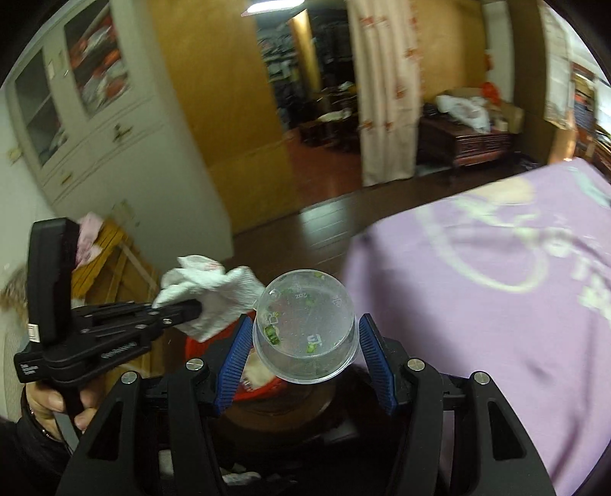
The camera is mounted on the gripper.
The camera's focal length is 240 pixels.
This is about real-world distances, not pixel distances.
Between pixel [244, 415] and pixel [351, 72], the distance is 3932 mm.
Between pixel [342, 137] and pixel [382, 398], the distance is 3159 mm.
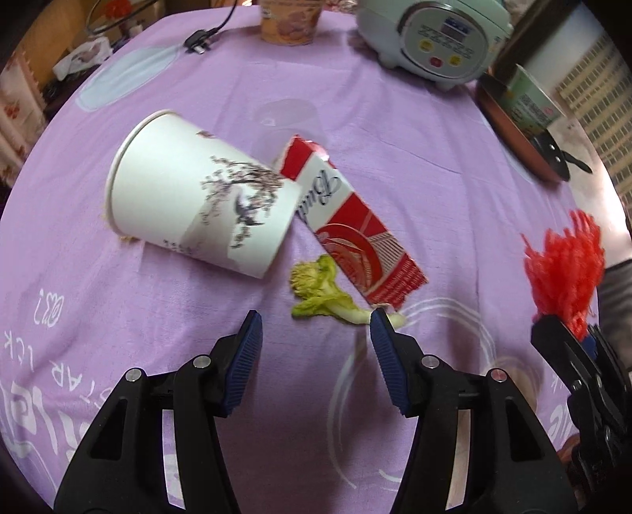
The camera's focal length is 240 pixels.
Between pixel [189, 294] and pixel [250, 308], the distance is 38 mm.
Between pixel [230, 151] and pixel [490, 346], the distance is 222 mm.
